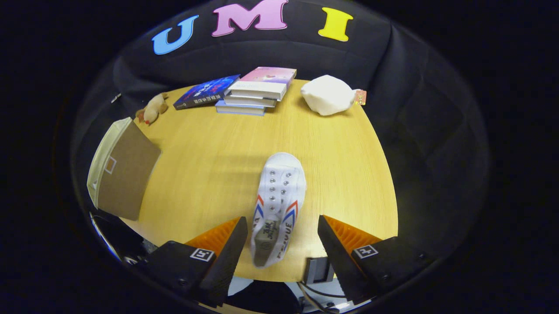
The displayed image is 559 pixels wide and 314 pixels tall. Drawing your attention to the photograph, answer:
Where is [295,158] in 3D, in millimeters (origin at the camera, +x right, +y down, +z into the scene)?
(22, -8, 279)

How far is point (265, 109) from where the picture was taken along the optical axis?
418 millimetres

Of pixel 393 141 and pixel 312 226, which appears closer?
pixel 312 226

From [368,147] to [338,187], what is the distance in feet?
0.571

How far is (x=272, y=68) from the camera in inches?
17.86

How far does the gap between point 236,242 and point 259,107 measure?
38.3cm

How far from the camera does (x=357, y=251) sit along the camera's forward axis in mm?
63

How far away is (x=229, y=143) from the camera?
1.109ft

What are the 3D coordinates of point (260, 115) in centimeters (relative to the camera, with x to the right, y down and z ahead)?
(-7.0, -16.3, 41.0)

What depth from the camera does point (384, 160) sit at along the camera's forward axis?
0.322m

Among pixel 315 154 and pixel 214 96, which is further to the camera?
pixel 214 96

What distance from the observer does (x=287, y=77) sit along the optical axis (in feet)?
1.266

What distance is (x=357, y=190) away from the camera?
10.75 inches

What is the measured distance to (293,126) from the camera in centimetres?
37.9

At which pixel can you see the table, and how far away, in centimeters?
[209,165], 29.7 centimeters

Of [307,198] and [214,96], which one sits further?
[214,96]

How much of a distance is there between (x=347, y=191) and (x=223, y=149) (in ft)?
0.995

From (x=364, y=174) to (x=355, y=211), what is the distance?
105 mm
